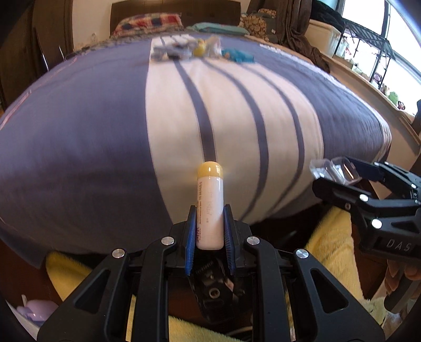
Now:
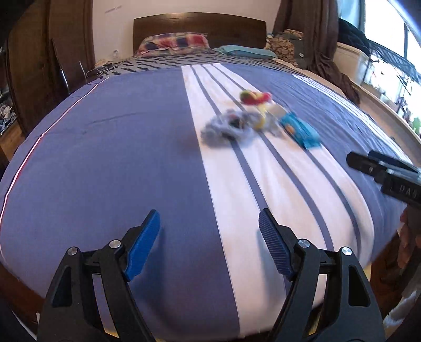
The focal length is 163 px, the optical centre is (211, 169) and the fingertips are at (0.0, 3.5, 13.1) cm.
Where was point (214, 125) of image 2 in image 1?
[158, 47]
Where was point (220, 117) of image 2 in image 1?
[165, 45]
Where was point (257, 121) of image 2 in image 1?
[195, 47]
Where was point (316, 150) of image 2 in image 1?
[249, 63]
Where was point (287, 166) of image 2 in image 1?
[216, 67]
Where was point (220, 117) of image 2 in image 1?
[166, 44]
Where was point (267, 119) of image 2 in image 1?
[206, 48]
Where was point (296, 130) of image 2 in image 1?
[230, 53]
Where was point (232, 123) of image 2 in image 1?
[174, 46]
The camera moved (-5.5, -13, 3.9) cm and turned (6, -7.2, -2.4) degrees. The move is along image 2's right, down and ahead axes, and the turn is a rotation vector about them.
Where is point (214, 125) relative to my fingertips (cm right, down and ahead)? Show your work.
In image 1: (158, 47)
Lens distortion: too large to triangulate
Depth ≈ 19.7 cm
Right of the camera ≈ 0.3 cm
Down from the camera ≈ -5.6 cm
From the fingertips = (right, down, depth) - fingertips = (0.3, -5.6, 19.7) - (0.0, 3.5, 13.1) = (0.3, -9.1, 6.6) cm
Would closing now pinch that exact spot? no
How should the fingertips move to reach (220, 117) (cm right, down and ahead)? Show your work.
In image 1: (165, 45)
Lens distortion: too large to triangulate
Depth ≈ 20.8 cm
Right of the camera ≈ 1.2 cm
Down from the camera ≈ -6.9 cm
From the fingertips = (right, down, depth) - fingertips = (1.2, -6.9, 20.8) - (0.0, 3.5, 13.1) = (1.2, -10.4, 7.7) cm
Would closing now pinch that exact spot? no
